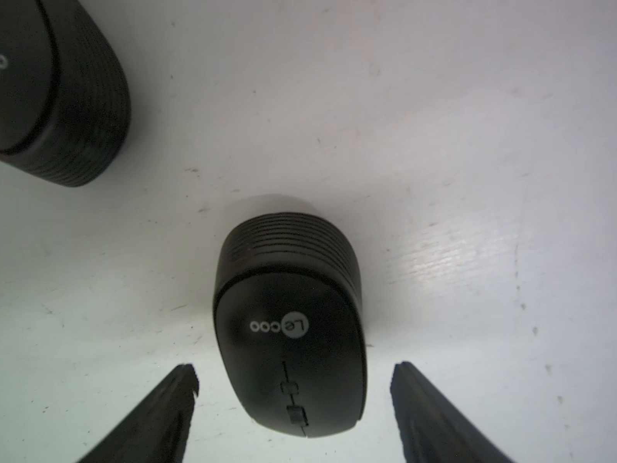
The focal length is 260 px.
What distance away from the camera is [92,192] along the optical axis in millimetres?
114

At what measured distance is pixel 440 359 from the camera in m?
0.120

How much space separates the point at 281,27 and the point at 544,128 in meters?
0.096

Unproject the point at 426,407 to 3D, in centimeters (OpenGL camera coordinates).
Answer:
(3.2, -4.5, -7.3)

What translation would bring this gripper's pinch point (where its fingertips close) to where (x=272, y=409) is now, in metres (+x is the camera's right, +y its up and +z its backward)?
(-0.010, -0.016, -0.006)

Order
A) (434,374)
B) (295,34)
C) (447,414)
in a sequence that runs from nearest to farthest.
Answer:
(447,414) < (295,34) < (434,374)

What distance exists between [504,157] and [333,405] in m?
0.104

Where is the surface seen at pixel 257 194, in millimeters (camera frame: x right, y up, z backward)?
(-21, 15, -107)

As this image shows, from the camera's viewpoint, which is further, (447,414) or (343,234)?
(343,234)

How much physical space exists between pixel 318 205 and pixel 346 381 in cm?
6.2

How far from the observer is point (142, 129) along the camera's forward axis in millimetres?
104

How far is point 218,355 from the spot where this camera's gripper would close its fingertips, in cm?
5.6

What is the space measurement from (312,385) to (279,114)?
9.5cm

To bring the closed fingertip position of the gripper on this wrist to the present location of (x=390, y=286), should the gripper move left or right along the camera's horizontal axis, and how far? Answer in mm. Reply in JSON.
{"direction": "right", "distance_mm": 40}

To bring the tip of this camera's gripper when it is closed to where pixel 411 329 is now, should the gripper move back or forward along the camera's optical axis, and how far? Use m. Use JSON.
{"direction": "forward", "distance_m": 0.021}

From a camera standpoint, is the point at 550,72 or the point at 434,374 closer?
the point at 550,72

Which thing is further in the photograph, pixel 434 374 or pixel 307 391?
pixel 434 374

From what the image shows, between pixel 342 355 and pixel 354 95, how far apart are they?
0.086 m

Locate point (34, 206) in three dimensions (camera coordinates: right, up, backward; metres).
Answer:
(-0.133, 0.012, -0.119)

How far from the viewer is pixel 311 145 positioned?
0.100 meters

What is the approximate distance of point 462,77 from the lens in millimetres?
90

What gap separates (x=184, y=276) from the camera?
121mm

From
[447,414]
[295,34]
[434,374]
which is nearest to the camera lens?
[447,414]

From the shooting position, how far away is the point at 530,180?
0.096 m

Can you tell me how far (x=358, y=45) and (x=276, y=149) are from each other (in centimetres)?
4.4

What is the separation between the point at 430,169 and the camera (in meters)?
0.098

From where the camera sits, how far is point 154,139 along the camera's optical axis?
0.344 feet
